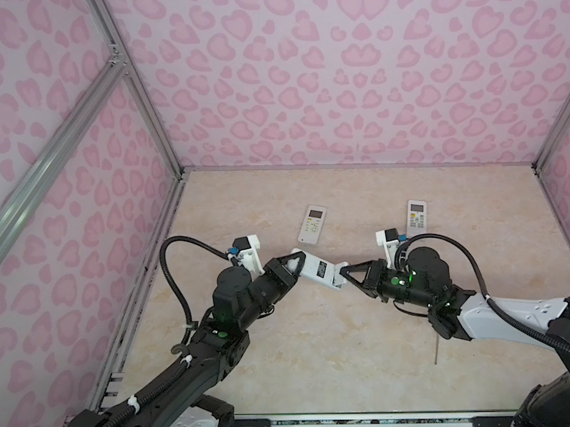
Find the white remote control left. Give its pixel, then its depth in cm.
(313, 223), 106.8 cm
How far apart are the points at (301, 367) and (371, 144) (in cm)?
68.2
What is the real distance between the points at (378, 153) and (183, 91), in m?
0.604
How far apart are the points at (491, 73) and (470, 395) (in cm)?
79.7
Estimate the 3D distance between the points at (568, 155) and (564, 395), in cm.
80.7
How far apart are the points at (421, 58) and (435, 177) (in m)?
0.386
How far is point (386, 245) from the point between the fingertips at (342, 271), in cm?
11.0
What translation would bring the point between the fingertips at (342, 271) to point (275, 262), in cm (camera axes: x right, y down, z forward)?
-13.1, -3.2, -7.6
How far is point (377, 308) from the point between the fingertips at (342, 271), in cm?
18.4
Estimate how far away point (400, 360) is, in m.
0.849
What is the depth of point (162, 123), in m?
1.119
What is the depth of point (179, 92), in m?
1.043
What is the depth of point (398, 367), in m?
0.841
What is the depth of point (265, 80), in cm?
102.8
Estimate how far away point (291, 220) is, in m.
1.094
